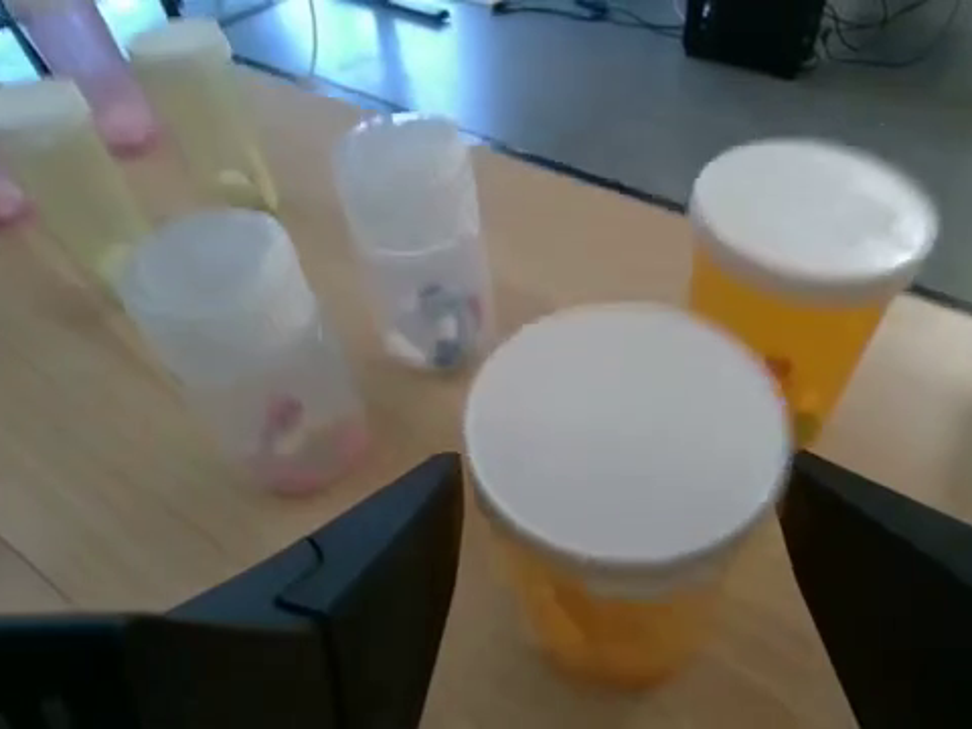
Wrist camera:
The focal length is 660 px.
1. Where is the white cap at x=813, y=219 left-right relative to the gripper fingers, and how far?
3.5 centimeters right
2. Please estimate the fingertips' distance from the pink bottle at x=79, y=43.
25.6 centimeters
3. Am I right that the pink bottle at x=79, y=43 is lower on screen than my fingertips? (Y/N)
N
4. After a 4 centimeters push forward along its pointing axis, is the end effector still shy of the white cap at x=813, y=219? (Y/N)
N
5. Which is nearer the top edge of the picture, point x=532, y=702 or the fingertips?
the fingertips
